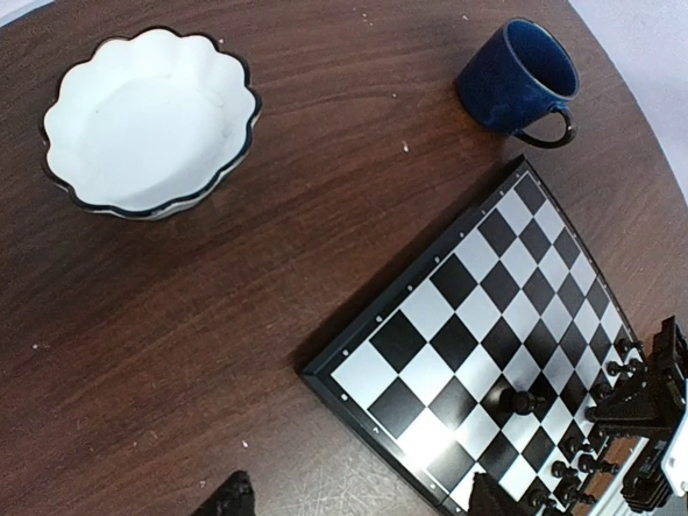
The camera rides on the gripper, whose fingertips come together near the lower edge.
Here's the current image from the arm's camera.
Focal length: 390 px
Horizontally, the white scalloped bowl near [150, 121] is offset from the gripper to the left.
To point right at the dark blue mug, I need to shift 126 millimeters to the right and 133 millimeters up.
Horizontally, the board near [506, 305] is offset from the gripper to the right.
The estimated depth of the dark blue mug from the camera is 267 millimeters.
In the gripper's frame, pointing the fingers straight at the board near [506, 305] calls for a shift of 114 millimeters to the right and 46 millimeters down.
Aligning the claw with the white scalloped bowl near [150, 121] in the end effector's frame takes 148 millimeters to the left and 99 millimeters up.
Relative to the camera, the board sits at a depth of 296 millimeters.
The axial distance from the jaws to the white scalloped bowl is 193 millimeters.
